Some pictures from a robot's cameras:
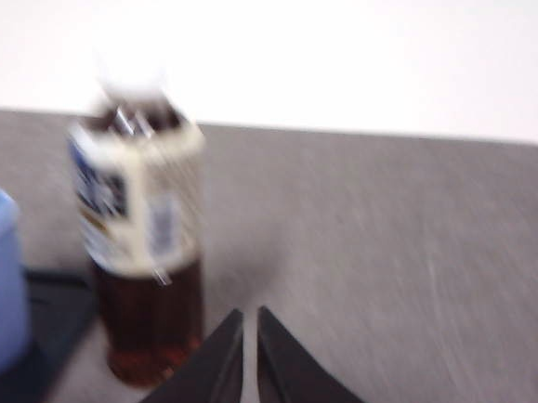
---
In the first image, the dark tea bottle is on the left.
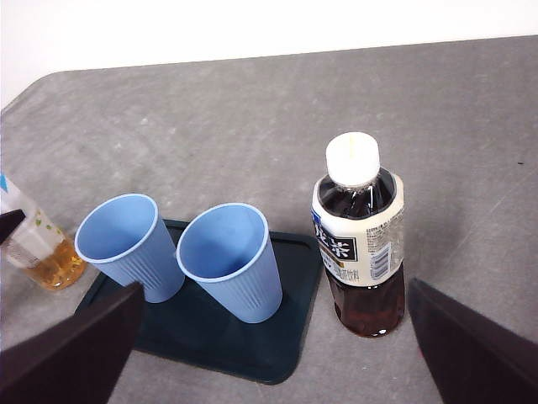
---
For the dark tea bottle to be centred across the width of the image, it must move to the left.
